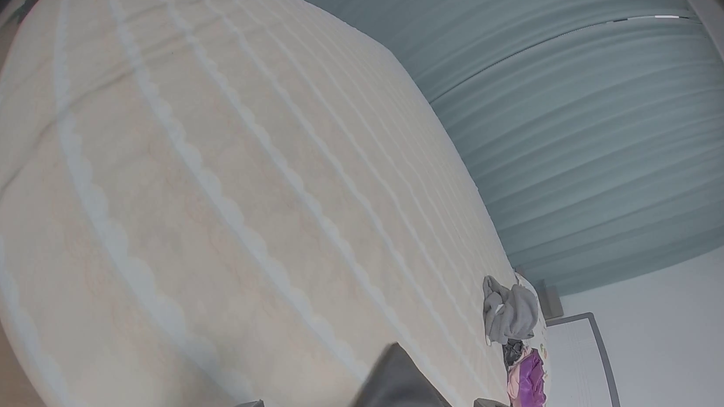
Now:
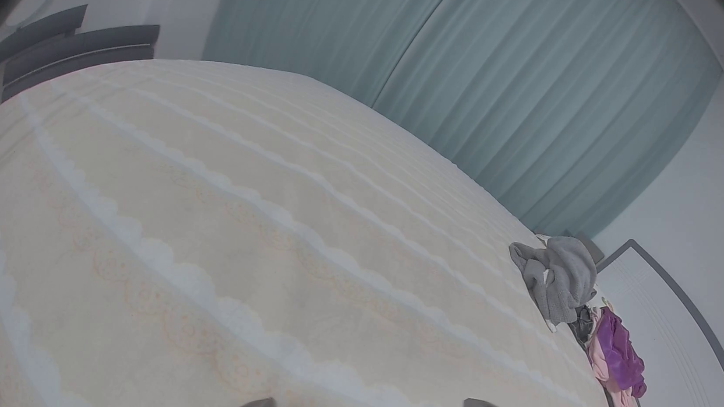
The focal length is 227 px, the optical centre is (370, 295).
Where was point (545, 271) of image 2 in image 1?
[500, 305]
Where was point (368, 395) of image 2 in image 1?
[398, 325]
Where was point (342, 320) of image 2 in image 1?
[395, 290]
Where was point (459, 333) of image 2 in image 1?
[436, 317]
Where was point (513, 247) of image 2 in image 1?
[487, 278]
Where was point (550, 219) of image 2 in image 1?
[532, 266]
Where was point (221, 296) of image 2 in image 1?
[357, 262]
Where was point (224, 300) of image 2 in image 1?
[358, 265]
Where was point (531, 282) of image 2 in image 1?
[487, 308]
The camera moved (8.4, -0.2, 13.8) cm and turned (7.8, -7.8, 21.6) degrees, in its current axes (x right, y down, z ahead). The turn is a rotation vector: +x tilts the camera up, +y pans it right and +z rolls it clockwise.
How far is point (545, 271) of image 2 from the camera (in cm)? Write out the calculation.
Same point in image 1: (500, 305)
Lens distortion: too large to triangulate
Depth by eye ≈ 35.2 cm
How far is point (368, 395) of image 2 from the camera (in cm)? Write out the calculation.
Same point in image 1: (398, 325)
Lens distortion: small
Without the rotation = (398, 325) rotated by (-7.8, 7.8, -21.6) degrees = (446, 339)
Shift in x = 446 − 368 = 78 px
Pixels from centre = 446 − 370 = 76 px
Depth = (focal length × move right − pixels from centre × move ahead) ÷ shift = (227 × 8.4 − 76 × 13.8) ÷ 78 = (1906.8 − 1048.8) ÷ 78 = 858 ÷ 78 = 11.0 cm
